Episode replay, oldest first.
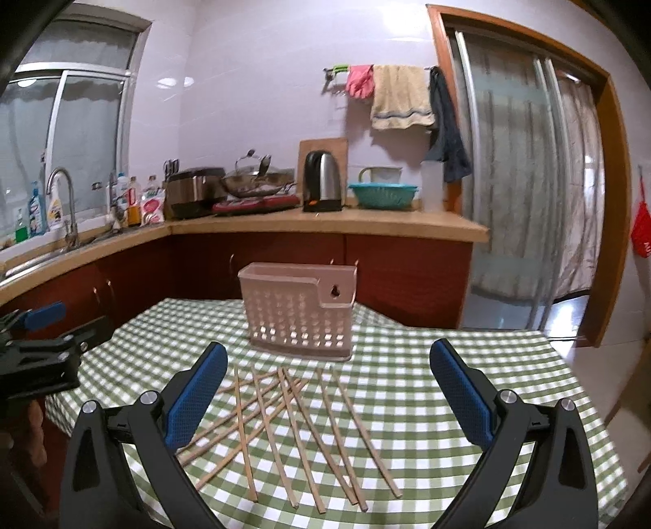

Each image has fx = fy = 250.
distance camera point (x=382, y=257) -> 0.691 m.
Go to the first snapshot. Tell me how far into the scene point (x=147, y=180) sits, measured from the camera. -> 1.080 m.
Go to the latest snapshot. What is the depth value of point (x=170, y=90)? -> 1.115 m.
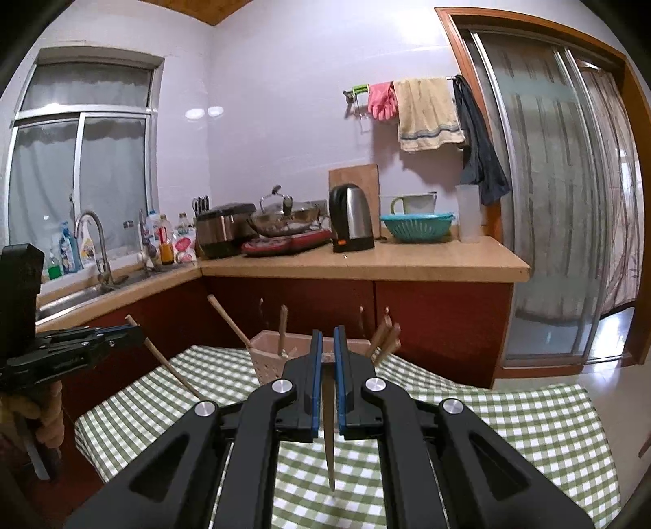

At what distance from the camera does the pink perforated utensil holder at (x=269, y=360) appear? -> 0.345 m.
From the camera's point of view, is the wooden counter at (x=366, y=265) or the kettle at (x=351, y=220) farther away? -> The kettle.
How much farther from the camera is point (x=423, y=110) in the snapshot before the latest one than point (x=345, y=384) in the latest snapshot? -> 0.794 m.
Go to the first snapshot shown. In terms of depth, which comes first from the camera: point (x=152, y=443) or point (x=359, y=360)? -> Point (x=152, y=443).
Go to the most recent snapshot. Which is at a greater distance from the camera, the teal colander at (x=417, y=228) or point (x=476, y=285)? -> The teal colander at (x=417, y=228).
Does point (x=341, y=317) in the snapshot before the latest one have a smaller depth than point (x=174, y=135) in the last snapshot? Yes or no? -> Yes.
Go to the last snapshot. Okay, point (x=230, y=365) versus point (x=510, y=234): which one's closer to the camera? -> Point (x=230, y=365).
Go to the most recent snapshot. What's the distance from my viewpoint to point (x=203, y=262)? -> 1.010 m.
